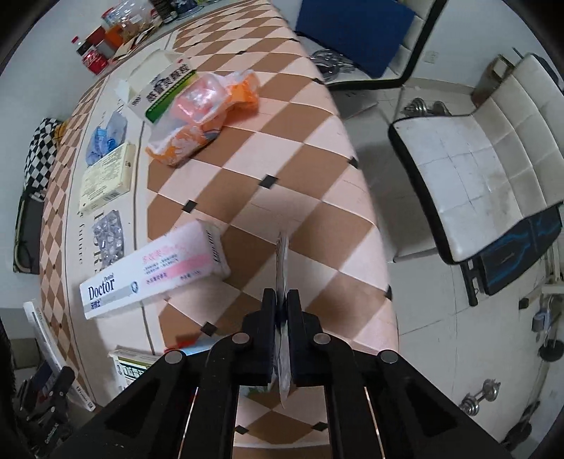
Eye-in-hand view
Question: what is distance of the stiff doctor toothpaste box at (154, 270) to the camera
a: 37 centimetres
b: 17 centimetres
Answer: b

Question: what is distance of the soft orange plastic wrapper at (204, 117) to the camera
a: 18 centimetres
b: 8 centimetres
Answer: a

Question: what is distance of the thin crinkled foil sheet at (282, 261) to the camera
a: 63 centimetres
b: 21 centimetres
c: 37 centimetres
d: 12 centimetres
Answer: d

